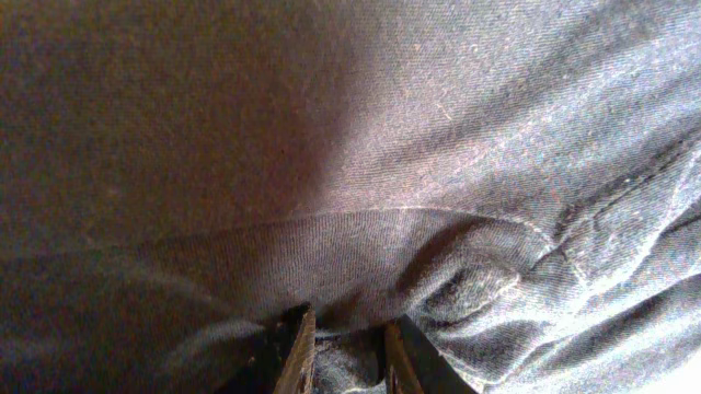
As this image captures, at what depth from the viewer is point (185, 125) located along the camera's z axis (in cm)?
6.2

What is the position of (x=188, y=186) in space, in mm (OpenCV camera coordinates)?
(-30, -2, 66)

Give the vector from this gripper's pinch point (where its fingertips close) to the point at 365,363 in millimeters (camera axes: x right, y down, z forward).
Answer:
(4, 8, -5)

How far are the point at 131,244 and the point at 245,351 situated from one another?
3.5cm

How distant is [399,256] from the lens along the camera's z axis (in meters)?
0.08

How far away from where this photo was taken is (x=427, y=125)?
0.07m

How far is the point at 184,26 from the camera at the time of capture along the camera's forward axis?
0.06 m

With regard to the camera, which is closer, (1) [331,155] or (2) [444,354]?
(1) [331,155]

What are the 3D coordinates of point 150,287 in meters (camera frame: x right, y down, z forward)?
(-0.041, 0.018, 0.071)

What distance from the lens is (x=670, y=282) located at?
4.11 inches

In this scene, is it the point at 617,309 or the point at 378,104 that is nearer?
the point at 378,104

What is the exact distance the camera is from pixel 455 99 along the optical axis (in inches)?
2.77

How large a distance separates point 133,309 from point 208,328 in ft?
0.05

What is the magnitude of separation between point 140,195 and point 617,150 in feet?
0.34

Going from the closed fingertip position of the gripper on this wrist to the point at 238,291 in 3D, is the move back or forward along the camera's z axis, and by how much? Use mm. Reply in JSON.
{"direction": "back", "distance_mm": 20}

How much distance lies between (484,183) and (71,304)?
8.9 centimetres

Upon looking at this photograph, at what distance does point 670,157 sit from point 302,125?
8.9cm

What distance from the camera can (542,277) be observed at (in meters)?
0.09

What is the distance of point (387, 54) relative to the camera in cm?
6.4

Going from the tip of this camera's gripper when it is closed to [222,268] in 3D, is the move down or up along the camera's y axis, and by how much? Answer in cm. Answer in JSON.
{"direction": "up", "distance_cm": 1.9}

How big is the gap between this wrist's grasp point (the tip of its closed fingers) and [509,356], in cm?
4.5

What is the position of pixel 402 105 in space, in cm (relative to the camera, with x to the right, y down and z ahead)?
(1.0, -1.8, 6.9)

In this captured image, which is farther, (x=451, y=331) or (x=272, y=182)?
(x=451, y=331)

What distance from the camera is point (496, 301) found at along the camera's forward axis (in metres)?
0.09
